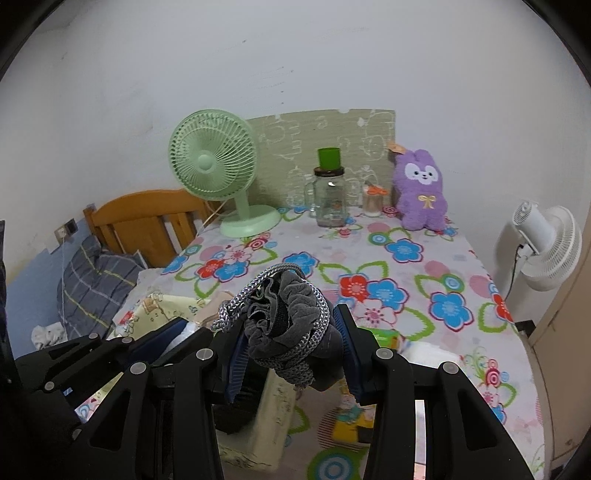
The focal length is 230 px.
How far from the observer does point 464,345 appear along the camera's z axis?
22.8 cm

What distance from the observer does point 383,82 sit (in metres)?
0.43

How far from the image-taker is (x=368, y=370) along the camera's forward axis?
2.72 inches

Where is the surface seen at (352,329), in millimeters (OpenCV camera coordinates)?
(25, 33, 91)

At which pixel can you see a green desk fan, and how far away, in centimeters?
(218,174), 43.9 centimeters

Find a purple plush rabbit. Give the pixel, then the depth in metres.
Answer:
[423, 192], 0.460 metres

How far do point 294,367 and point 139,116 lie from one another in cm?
94.4

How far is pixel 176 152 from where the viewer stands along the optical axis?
0.42 metres

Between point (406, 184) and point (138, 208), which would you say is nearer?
point (406, 184)

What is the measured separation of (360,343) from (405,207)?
1.622 feet

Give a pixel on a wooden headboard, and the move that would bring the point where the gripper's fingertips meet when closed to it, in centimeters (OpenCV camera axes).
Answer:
(148, 218), offset (-60.6, -18.1, 67.3)

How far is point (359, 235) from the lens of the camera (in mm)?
503

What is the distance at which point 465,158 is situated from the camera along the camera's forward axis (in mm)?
480

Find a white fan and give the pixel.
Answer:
[547, 247]

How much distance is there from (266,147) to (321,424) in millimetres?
651

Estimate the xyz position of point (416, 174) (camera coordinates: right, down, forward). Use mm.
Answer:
(297, -191, 472)

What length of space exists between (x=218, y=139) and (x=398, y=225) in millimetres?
455

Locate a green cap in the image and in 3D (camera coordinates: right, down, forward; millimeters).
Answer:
[329,159], at (80, -206, 470)

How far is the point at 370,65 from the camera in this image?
41.5cm

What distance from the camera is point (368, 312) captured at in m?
0.31

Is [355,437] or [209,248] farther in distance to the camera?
[209,248]

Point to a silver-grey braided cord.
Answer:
[325,312]
